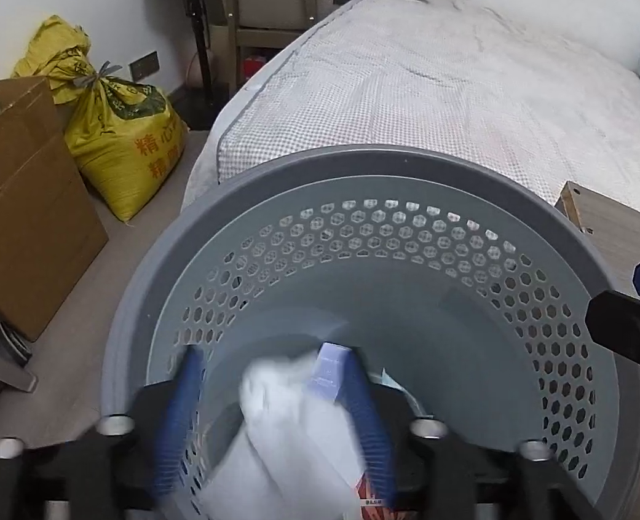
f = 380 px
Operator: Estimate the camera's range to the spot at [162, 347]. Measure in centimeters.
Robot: Close to 16.0 centimeters.
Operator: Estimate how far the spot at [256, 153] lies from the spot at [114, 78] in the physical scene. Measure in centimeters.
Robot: Just about 82.6 centimeters.
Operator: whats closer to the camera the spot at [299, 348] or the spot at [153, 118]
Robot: The spot at [299, 348] is closer to the camera.
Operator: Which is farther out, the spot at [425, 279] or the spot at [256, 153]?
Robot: The spot at [256, 153] is deeper.
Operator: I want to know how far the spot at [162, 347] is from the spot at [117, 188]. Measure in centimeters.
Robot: roughly 104.7 centimeters
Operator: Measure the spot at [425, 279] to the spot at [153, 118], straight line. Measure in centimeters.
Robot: 101.6 centimeters
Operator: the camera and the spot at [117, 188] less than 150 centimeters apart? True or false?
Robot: true
